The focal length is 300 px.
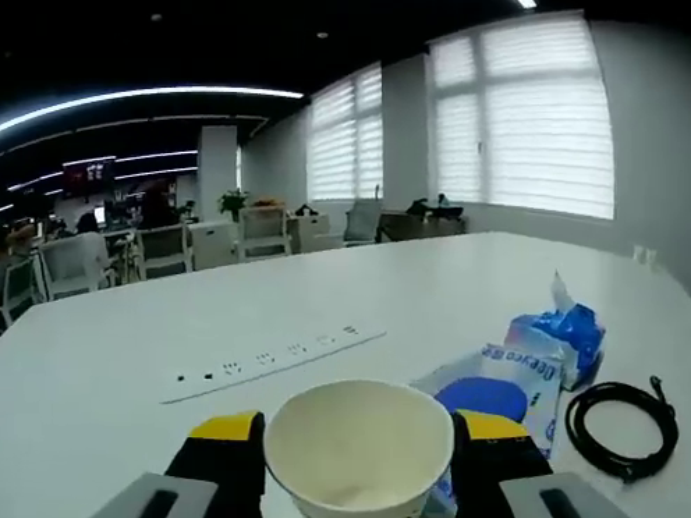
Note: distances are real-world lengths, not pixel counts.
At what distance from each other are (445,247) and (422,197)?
5.785 ft

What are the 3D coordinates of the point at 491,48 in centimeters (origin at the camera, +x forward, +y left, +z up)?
(185.9, -122.1, 188.9)

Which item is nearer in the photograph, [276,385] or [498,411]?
[498,411]

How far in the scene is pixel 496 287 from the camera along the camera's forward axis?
57.3 cm

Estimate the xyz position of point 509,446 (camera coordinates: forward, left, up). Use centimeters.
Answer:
(6.6, -4.9, -5.6)

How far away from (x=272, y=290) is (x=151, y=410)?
38.1 centimetres

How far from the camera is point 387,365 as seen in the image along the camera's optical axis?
1.021ft

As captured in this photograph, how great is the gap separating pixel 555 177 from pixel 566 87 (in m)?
0.755

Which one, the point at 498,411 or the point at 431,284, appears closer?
the point at 498,411

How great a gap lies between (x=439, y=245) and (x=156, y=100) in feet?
14.773

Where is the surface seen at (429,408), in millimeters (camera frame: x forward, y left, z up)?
(95, -30, -55)

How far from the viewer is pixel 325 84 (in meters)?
3.717

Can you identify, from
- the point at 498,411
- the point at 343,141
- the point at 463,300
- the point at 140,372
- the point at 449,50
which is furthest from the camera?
the point at 343,141

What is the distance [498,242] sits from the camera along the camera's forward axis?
1211 millimetres

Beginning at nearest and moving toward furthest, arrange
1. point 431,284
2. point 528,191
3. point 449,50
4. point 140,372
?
point 140,372 < point 431,284 < point 528,191 < point 449,50

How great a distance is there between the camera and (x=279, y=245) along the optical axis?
2.831 metres

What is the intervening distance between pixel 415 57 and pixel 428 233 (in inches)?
76.14

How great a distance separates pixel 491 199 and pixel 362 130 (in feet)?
5.951

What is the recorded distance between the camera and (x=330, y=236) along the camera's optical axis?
120.10 inches

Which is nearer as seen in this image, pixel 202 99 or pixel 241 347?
pixel 241 347

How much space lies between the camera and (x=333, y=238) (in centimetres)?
301.9

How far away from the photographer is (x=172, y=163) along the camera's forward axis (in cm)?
471.0

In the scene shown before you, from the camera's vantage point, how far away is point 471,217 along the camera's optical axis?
232.7 centimetres
